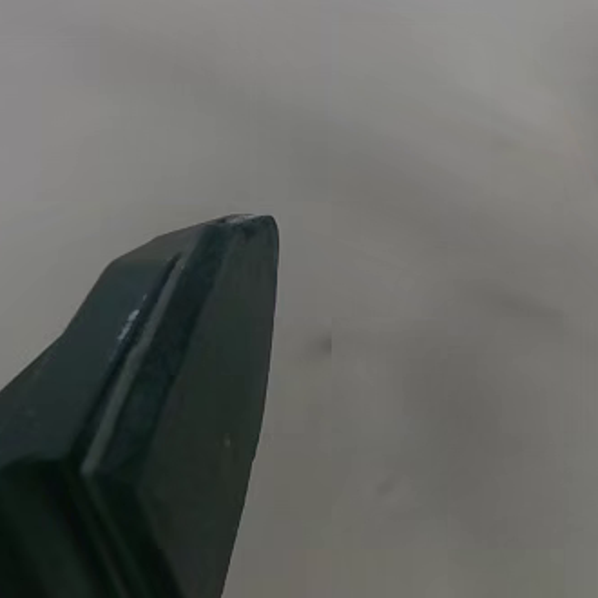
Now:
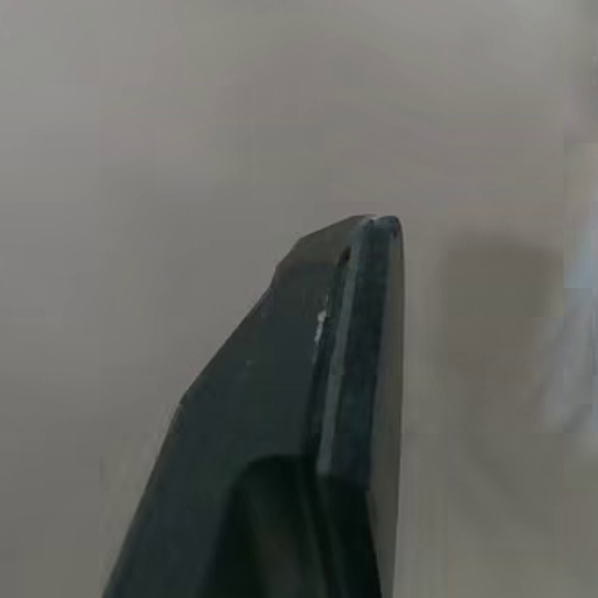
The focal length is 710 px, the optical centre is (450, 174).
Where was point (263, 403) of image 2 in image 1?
on the gripper
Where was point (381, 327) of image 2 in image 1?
on the gripper
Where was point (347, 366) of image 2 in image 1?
on the gripper
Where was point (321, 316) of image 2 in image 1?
on the gripper
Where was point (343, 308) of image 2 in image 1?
on the gripper
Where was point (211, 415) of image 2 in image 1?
on the gripper
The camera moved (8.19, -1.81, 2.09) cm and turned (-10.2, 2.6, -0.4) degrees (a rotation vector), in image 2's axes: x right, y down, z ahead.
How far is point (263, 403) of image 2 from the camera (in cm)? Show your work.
In image 1: it moves with the camera, so can't triangulate
Depth ≈ 5.9 cm
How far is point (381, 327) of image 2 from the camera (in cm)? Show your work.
In image 1: it moves with the camera, so can't triangulate
Depth ≈ 6.6 cm
